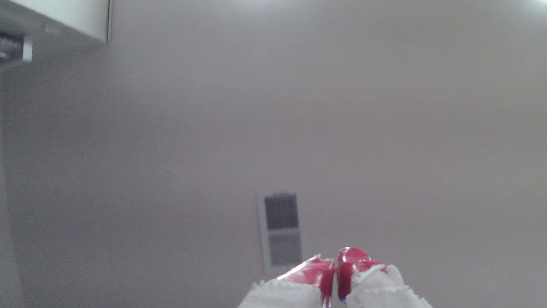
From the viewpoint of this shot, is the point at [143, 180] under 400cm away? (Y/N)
Y

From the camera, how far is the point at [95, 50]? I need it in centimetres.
160.4cm

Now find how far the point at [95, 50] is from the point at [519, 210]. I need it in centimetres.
173.9cm

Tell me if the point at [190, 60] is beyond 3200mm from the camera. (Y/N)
N

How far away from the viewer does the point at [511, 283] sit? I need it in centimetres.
141.2cm

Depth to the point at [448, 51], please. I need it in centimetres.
141.2cm

